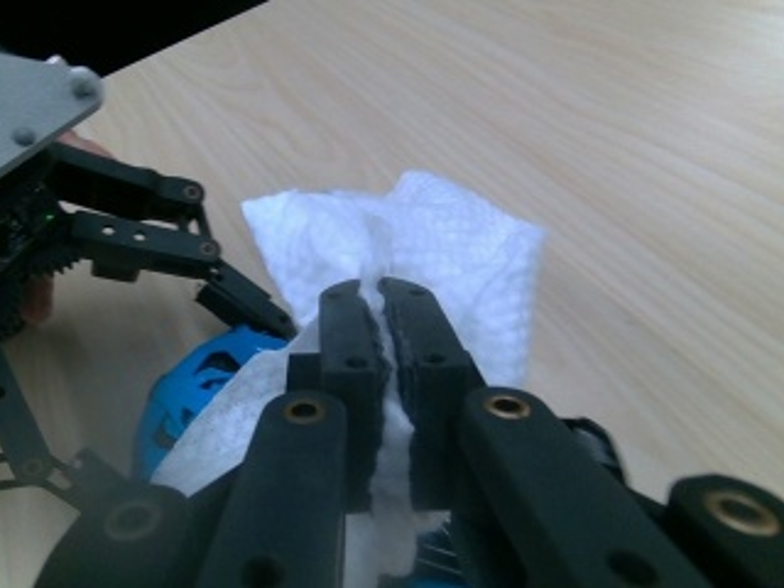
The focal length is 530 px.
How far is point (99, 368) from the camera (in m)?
0.225
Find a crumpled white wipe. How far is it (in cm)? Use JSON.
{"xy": [444, 258], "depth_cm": 10.9}
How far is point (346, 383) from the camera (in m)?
0.071
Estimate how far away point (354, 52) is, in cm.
33.8
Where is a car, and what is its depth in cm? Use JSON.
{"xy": [199, 378], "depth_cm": 18.6}
